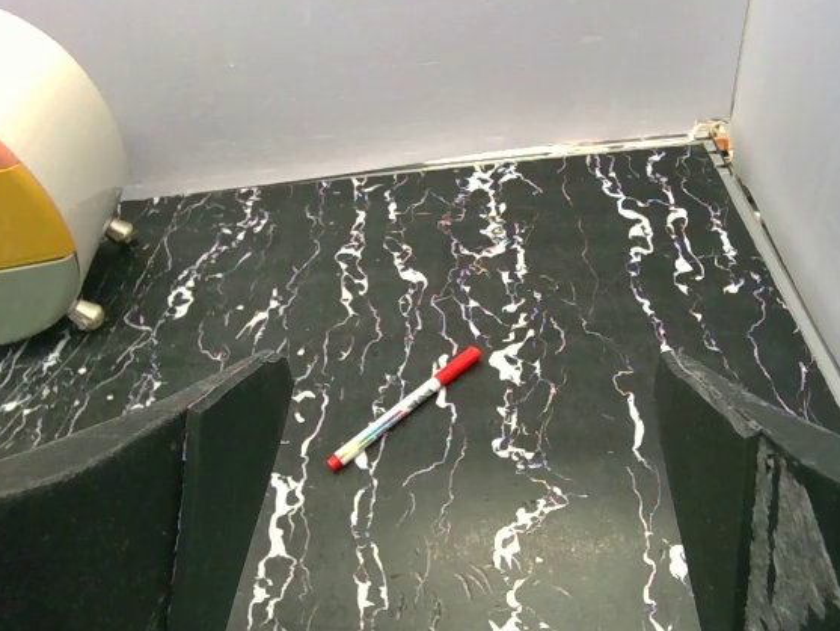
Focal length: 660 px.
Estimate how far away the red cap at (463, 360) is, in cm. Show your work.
Physical size ≈ 3.8 cm
Edges: (439, 379), (477, 350)
Apparent size = √((477 - 439)² + (379 - 350)²) = 48 px
Depth = focal length · physical size / apparent size = 660 · 3.8 / 48 = 52.2 cm
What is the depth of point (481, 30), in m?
0.666
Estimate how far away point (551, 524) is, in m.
0.421
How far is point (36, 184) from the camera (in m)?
0.472
